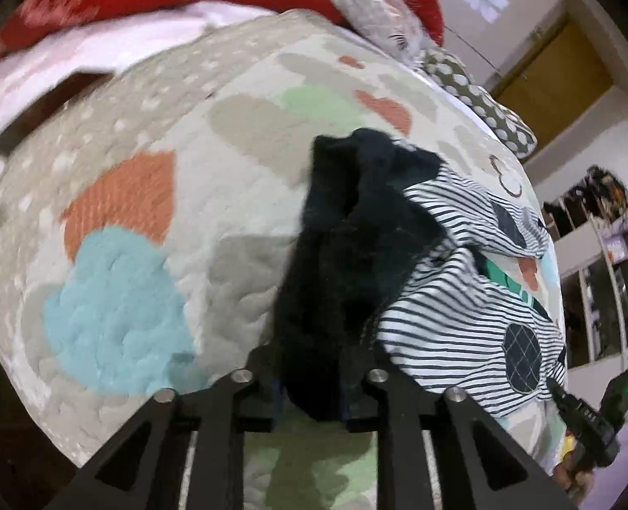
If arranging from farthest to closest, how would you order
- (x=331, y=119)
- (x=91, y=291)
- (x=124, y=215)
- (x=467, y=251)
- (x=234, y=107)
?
(x=331, y=119) → (x=234, y=107) → (x=467, y=251) → (x=124, y=215) → (x=91, y=291)

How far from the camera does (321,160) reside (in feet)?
0.583

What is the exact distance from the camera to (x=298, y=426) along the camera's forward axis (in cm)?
11.2

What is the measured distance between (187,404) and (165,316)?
5.7cm

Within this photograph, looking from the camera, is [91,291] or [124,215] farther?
[124,215]

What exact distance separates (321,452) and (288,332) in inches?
2.86

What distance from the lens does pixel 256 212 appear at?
0.506ft

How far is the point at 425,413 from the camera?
0.062m

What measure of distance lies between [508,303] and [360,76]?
0.364 m

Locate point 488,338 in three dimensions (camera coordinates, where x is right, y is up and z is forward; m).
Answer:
(0.155, -0.073, 0.182)

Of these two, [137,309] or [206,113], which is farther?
[206,113]

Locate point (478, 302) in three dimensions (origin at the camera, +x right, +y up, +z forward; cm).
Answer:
(13.4, -3.8, 17.6)

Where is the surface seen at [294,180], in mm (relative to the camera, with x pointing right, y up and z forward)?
(-14, 53, 178)

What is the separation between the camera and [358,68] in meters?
0.331

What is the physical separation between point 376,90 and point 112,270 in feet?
1.254

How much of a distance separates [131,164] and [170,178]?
0.104 ft

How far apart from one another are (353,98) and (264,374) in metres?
0.313

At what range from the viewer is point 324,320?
11.5cm

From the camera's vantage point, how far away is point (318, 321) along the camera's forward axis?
0.379 ft

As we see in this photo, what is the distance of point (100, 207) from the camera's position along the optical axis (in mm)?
107

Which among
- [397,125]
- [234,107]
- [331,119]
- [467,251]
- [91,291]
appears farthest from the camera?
[397,125]

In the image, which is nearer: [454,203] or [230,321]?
[230,321]

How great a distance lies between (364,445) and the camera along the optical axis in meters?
0.118
